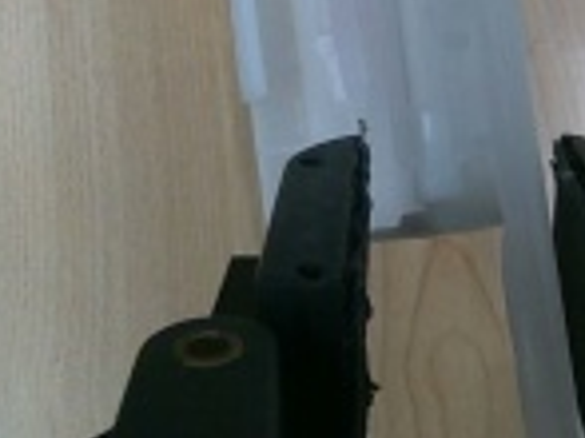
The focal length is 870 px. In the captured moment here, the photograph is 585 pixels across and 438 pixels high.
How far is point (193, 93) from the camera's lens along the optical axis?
188mm

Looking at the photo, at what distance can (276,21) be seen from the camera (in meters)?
0.117

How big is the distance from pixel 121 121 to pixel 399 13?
0.116 metres

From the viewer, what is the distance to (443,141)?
2.83 inches

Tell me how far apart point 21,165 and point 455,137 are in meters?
0.141

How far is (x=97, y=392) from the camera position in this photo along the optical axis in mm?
190

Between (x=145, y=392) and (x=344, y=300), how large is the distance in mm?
19

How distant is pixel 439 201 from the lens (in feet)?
0.223

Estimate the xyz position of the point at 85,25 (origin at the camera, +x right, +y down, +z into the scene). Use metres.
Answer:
(-0.044, -0.042, 0.192)

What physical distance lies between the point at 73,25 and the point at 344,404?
138mm

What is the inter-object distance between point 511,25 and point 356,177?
2.4 centimetres

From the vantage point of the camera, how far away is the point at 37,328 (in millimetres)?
192

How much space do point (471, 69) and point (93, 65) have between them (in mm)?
127

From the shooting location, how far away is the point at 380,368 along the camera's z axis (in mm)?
181

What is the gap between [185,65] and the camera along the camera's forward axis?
188mm

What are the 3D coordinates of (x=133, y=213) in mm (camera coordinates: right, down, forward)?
(-33, -2, 189)

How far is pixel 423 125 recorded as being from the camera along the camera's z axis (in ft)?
0.242

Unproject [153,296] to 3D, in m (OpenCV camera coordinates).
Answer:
(-0.029, 0.016, 0.188)
